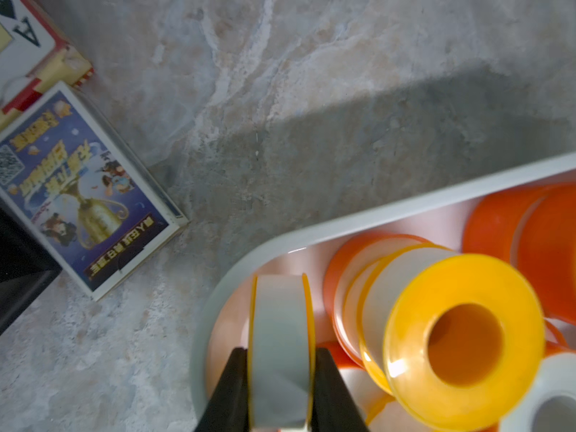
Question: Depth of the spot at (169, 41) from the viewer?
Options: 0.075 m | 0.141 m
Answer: 0.141 m

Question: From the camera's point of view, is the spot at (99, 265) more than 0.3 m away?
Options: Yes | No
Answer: No

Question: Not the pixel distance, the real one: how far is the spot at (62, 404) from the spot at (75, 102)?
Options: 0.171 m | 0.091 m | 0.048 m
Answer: 0.171 m

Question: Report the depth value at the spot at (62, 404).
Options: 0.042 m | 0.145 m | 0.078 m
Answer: 0.145 m

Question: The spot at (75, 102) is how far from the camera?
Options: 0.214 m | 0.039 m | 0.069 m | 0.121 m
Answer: 0.121 m

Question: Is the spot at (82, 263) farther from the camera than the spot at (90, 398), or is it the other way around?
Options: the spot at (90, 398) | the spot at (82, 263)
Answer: the spot at (90, 398)

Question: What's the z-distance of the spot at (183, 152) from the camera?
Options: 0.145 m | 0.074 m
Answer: 0.145 m

